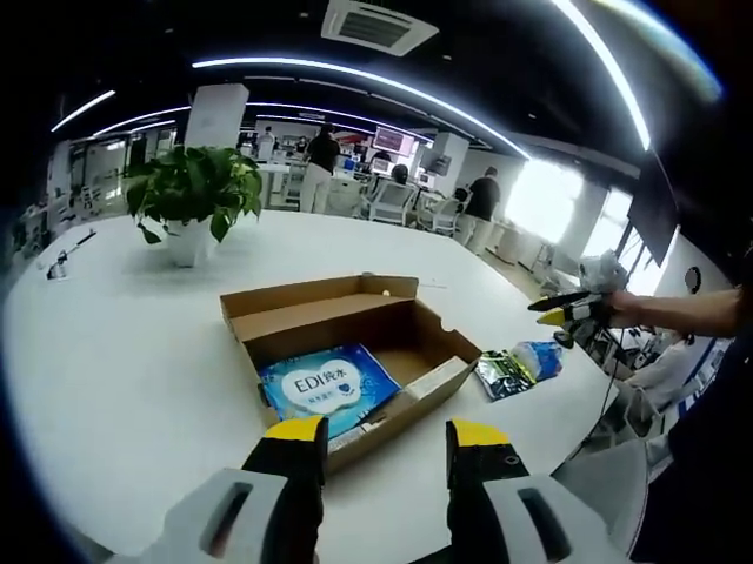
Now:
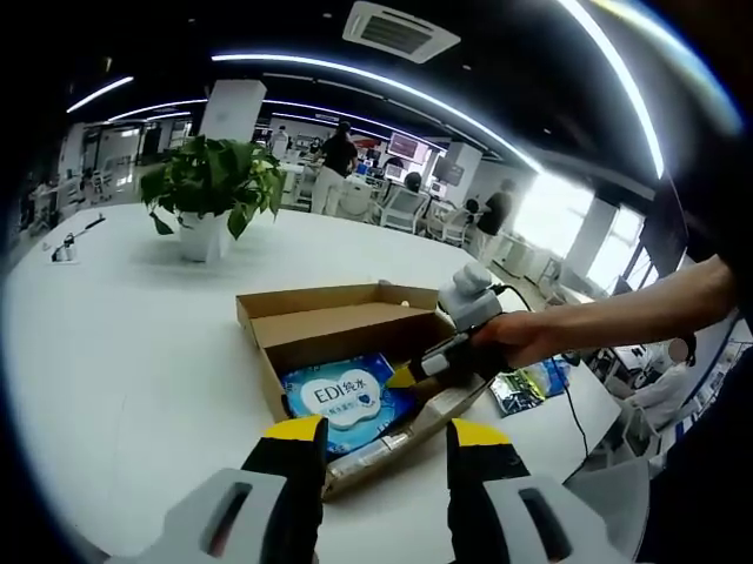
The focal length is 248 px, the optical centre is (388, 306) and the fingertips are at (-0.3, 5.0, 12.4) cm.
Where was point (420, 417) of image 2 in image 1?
[399, 403]
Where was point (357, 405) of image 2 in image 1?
[337, 394]
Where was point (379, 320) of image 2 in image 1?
[357, 309]
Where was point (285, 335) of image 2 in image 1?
[264, 329]
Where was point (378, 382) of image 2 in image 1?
[358, 371]
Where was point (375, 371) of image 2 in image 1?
[356, 361]
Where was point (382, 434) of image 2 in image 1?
[362, 421]
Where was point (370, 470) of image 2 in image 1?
[346, 457]
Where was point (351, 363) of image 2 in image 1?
[331, 353]
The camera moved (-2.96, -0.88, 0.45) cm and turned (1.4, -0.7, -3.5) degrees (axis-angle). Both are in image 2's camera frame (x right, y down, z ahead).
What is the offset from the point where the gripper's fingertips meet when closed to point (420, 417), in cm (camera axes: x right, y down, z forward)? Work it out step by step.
Match in image 1: (399, 403)
Lens distortion: too large to triangulate
Depth ≈ 28.1 cm
Right of the camera ≈ 4.0 cm
Down from the camera ≈ 13.7 cm
Offset = (right, down, depth) − fingertips = (4.0, 13.7, 28.1) − (-0.3, 5.0, 12.4) = (4.3, 8.7, 15.7) cm
Between the fingers? no
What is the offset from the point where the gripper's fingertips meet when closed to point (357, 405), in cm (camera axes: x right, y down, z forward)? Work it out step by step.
Match in image 1: (337, 394)
Lens distortion: too large to triangulate
Depth ≈ 28.4 cm
Right of the camera ≈ -3.7 cm
Down from the camera ≈ 12.1 cm
Offset = (right, down, depth) − fingertips = (-3.7, 12.1, 28.4) − (-0.3, 5.0, 12.4) = (-3.4, 7.1, 16.0) cm
Between the fingers? no
